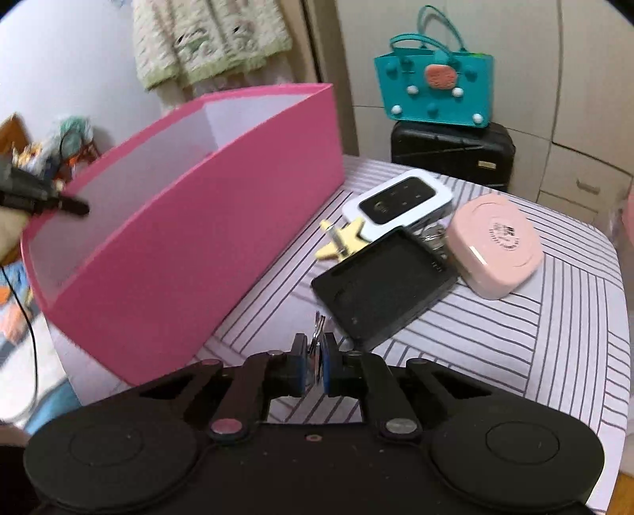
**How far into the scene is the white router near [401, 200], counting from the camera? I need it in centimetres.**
24.9 cm.

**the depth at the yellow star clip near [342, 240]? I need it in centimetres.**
23.2 cm.

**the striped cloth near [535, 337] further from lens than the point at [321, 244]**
No.

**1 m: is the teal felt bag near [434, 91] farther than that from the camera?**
No.

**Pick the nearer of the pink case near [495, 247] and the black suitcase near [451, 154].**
The pink case.

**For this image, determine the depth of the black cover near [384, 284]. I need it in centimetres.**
19.5 cm.

